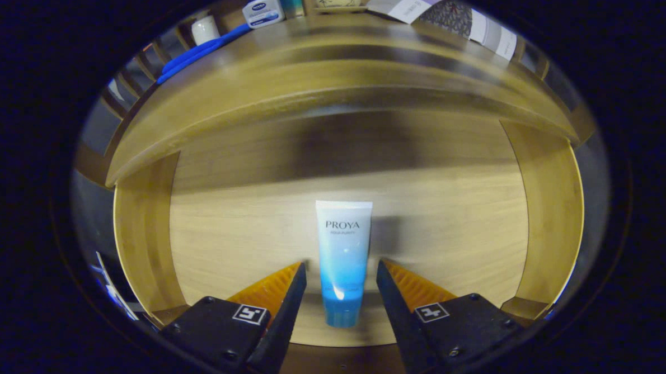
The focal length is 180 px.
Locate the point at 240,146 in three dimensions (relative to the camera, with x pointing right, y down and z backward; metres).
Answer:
(-0.090, -0.046, -0.154)

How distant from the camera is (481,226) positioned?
117mm

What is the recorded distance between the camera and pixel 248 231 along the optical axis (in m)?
0.141

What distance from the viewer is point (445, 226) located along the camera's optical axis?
0.405 feet

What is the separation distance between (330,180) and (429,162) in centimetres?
8.4

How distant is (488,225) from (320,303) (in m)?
0.175

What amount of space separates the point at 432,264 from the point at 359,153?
12.2 cm

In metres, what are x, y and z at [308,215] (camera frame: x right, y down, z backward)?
(-0.020, 0.025, -0.138)

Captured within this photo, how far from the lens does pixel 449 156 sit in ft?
0.432

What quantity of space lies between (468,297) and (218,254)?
8.03 inches

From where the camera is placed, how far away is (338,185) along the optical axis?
0.456ft

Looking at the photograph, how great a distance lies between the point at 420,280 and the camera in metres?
0.092

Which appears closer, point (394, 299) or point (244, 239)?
point (394, 299)

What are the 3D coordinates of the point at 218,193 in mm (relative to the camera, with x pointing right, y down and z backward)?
(-112, 6, -149)

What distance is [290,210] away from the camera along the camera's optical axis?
0.140 m

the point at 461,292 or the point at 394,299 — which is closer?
the point at 394,299

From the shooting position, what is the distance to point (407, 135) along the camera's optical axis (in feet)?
0.456

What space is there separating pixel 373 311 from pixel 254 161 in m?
0.190

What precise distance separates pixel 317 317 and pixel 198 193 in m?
0.188

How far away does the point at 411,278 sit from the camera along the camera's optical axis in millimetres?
95

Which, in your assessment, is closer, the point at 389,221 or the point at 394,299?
the point at 394,299
